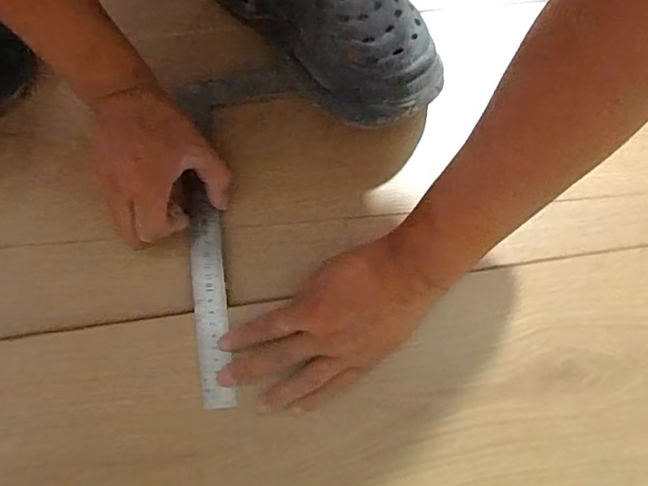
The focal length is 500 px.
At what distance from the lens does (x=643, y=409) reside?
39.9 centimetres

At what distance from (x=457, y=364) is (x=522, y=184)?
17.6cm

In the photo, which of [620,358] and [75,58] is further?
[620,358]

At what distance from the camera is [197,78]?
0.500m

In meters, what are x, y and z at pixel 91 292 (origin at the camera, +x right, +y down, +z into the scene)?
(-0.205, 0.044, 0.440)

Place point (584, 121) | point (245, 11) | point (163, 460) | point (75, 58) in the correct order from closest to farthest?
point (584, 121)
point (75, 58)
point (163, 460)
point (245, 11)

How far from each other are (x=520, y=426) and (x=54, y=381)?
38.6cm

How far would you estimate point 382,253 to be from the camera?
370mm

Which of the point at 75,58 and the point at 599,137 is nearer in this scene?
the point at 599,137

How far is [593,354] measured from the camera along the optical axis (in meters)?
0.411

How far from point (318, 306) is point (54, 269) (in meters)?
0.251

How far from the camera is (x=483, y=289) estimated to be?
1.384 ft

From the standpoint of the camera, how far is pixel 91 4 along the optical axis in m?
0.351

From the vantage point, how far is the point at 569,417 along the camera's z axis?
40.1 centimetres

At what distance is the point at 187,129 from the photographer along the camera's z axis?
41.3cm

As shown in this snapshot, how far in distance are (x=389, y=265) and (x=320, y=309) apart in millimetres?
63

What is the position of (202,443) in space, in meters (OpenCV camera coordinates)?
(-0.097, 0.161, 0.401)

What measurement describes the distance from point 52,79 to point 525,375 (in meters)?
0.510

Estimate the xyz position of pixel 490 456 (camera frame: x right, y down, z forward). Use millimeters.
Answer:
(132, 170, 396)

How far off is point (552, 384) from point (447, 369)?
0.278 ft

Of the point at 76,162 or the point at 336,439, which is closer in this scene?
the point at 336,439

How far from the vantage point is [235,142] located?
476 mm

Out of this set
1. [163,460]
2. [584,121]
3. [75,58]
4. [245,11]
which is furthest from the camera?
[245,11]
